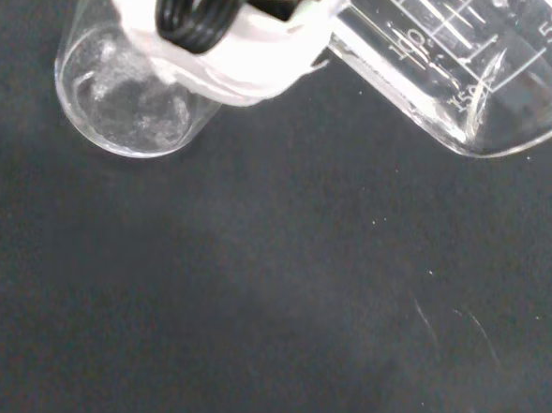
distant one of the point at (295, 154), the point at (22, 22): the point at (295, 154)
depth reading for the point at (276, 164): 10.8 inches
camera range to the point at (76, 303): 8.5 inches
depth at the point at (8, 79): 9.0 inches
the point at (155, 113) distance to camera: 9.8 inches
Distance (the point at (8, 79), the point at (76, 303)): 3.6 inches
